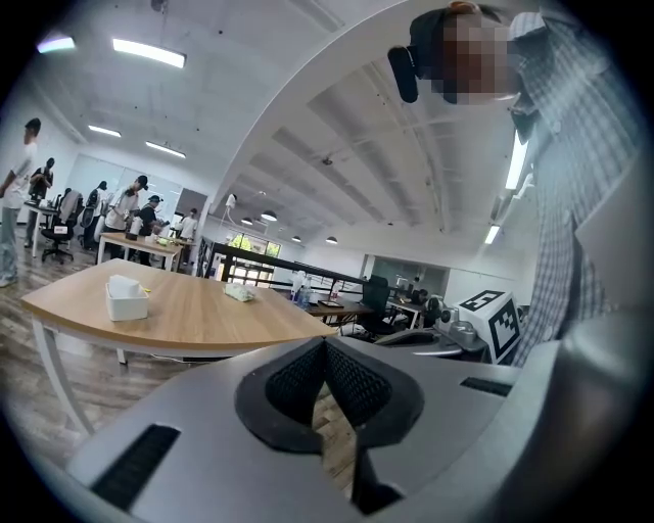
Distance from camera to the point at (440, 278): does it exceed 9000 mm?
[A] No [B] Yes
A
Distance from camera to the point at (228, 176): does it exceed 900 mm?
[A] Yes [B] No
A
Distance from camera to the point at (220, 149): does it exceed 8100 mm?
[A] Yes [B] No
B
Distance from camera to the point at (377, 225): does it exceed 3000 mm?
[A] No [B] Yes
B
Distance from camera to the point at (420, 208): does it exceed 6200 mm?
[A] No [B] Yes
A
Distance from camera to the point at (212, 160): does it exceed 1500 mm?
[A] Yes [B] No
A
